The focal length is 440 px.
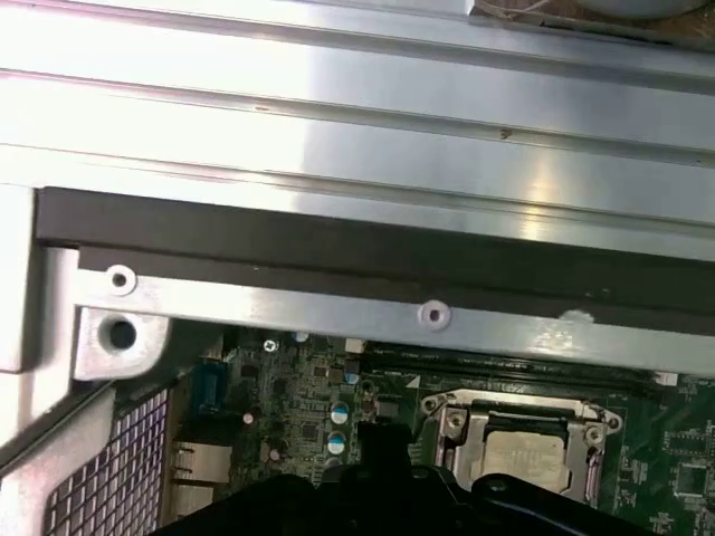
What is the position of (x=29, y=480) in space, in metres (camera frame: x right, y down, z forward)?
(-0.064, 0.040, 0.085)

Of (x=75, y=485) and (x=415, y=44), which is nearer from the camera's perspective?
(x=75, y=485)

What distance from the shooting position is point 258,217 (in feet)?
0.227

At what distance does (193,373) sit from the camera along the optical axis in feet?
0.686

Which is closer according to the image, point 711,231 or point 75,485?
point 75,485

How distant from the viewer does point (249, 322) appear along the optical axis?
0.233ft

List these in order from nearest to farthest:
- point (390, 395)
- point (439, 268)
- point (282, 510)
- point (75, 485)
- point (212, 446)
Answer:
point (439, 268) → point (282, 510) → point (75, 485) → point (212, 446) → point (390, 395)

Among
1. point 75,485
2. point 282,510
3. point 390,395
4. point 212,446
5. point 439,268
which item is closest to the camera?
point 439,268

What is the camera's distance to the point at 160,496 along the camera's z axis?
186mm

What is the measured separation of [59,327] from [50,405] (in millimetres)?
14

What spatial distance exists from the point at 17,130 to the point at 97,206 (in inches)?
9.09

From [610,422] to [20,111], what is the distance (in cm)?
35.3

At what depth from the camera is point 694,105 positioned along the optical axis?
242 mm

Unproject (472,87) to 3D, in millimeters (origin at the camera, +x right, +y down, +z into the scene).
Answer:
(63, -102, 241)

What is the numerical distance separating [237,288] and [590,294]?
5.6cm

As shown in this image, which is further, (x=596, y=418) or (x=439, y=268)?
(x=596, y=418)

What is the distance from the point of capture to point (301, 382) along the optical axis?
0.223 meters

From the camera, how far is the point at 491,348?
7.2 centimetres

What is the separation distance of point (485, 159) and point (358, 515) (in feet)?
0.667

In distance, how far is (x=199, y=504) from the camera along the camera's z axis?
0.195 m

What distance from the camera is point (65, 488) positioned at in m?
0.120

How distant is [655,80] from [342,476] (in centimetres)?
26.5

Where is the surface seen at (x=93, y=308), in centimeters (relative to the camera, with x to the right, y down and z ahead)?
(-4.3, 0.6, 7.2)
